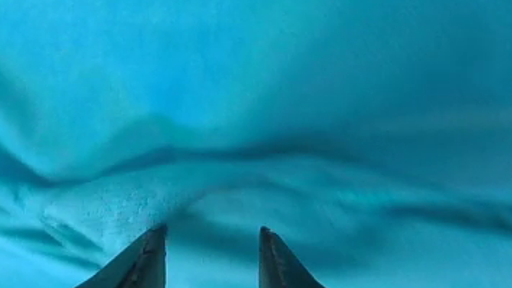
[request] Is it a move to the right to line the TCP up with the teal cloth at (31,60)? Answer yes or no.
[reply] No.
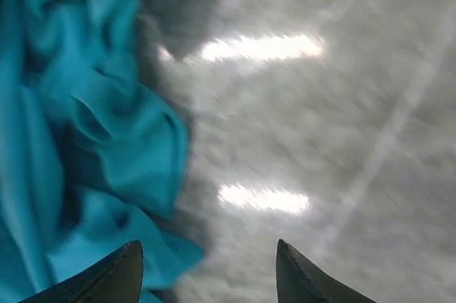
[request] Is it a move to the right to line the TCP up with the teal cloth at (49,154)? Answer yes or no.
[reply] No.
